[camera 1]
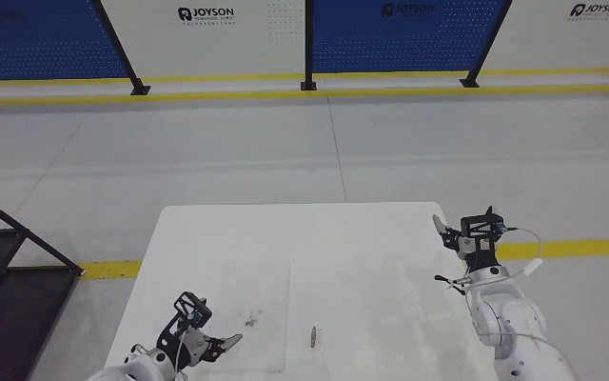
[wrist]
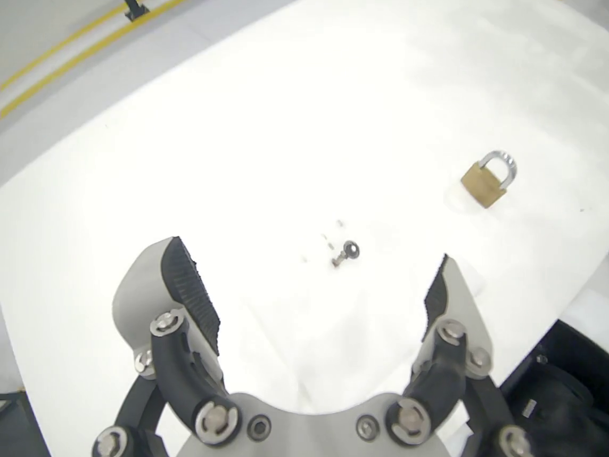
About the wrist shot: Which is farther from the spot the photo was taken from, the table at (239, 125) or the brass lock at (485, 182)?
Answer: table
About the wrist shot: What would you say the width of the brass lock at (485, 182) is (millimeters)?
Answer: 55
